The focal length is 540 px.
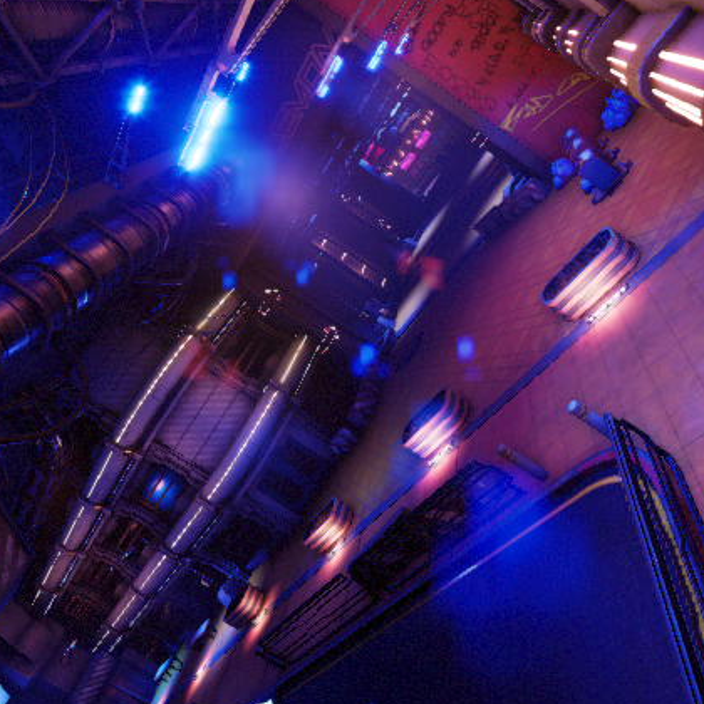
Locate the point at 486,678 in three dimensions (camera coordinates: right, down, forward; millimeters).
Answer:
(2238, 5410, 9590)

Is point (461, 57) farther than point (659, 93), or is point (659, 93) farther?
point (461, 57)

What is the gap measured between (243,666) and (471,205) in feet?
86.0

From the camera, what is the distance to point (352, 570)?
14566 mm

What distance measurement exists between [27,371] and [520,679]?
732 inches

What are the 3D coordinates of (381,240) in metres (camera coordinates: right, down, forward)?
(2.32, -9.24, 43.15)

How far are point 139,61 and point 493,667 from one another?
707 inches

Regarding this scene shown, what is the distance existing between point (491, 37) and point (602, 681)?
1871 cm

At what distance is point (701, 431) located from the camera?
8.16 m

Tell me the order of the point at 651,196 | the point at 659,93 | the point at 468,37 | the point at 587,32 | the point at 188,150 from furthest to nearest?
1. the point at 468,37
2. the point at 651,196
3. the point at 587,32
4. the point at 188,150
5. the point at 659,93

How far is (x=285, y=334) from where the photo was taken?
29302 mm

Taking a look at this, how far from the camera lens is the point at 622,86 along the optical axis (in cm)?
557

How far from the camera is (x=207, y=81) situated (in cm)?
451

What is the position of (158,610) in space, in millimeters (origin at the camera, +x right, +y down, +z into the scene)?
(-11513, 15119, 32587)

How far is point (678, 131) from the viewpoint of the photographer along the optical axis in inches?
551

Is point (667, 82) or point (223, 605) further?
point (223, 605)

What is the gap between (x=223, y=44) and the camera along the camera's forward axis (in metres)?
4.28

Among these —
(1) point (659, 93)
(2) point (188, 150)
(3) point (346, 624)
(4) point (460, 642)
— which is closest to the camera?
(1) point (659, 93)

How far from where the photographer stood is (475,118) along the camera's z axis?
770 inches

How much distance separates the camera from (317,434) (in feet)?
84.8

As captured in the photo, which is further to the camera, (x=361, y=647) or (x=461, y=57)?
(x=461, y=57)

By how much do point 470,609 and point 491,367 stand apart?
7037mm

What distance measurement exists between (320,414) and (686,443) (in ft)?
67.1
